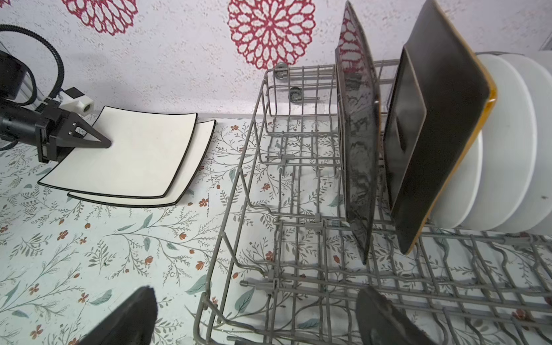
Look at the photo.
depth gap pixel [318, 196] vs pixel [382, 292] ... 85mm
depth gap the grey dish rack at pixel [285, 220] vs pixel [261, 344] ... 112mm
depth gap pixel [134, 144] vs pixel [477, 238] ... 138mm
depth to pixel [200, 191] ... 381mm
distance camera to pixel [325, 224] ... 309mm
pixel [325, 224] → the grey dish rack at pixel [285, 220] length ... 58mm
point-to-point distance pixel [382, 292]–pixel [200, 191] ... 295mm
